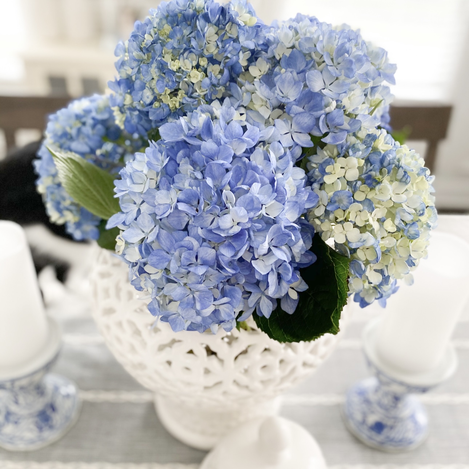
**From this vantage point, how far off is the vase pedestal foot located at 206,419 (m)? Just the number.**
0.694

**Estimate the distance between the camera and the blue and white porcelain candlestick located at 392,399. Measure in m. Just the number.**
0.736

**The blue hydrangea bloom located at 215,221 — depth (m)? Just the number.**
0.432

